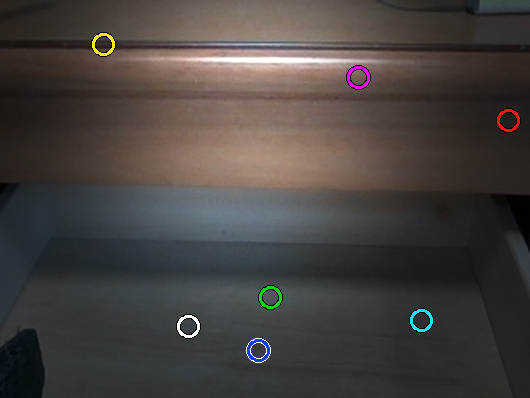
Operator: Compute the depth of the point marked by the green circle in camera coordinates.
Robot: 19.3 in
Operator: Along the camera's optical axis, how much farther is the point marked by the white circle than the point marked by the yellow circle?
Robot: 3.9 in
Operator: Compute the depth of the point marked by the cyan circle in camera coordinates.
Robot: 18.4 in
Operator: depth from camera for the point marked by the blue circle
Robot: 17.6 in
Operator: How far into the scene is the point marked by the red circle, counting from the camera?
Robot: 14.8 in
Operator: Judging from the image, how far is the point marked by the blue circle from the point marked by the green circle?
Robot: 2.0 in
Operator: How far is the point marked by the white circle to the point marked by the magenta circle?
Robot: 8.3 in
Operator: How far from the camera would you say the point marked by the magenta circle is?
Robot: 14.1 in
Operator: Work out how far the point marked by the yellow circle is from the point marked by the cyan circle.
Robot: 10.7 in
